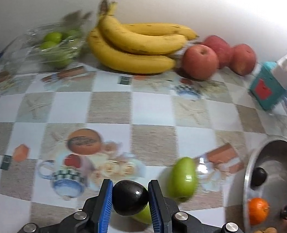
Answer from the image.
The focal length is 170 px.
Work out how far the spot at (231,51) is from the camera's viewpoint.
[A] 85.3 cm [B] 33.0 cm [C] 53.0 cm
B
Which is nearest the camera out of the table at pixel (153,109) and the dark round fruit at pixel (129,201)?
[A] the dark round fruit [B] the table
A
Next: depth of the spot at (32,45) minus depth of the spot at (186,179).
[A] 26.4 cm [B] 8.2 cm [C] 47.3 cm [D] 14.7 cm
D
